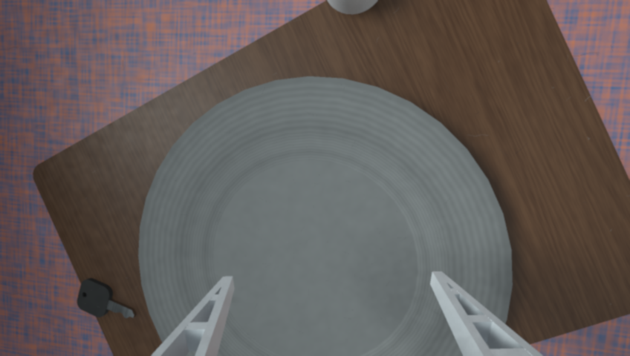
How much reach is still needed along the approach axis to get level with the key near x=100, y=300? Roughly is fine.
The along-axis distance from the fingertips to the key near x=100, y=300 works out to 9 centimetres.
Checking alignment with the key near x=100, y=300: does the arm go left or right?
Compared with the jaws, the key near x=100, y=300 is off to the left.
What lateral and vertical jog brings the TCP onto the line toward the spot at pixel x=232, y=22? Roughly is fine.
In the plane perpendicular to the gripper's axis, the tool must move to align with the spot at pixel x=232, y=22 by 6 centimetres to the left and 11 centimetres up.
Lateral offset, tool tip to the spot at pixel x=420, y=346? Roughly is fine.
In the left-right direction, the spot at pixel x=420, y=346 is displaced from the claw by 6 centimetres to the right.
To point directly at the key near x=100, y=300, which way does the arm need to shift in the wrist camera view, upward or downward?
Seen from the hand camera, aiming at the key near x=100, y=300 calls for a shift down.
how to center the jaws on the spot at pixel x=58, y=305? left or right, up or down, how much
Roughly is fine.
You point straight at the spot at pixel x=58, y=305 after moving 22 centimetres to the left and 10 centimetres down.
